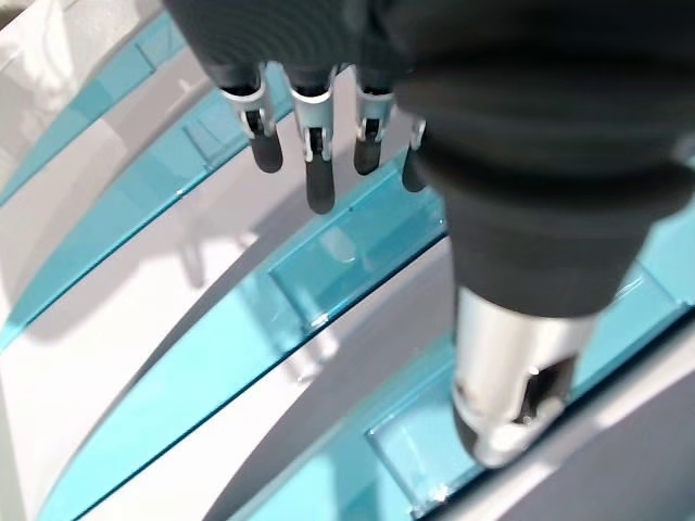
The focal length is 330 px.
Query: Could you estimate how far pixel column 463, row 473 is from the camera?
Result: ~0.111 m.
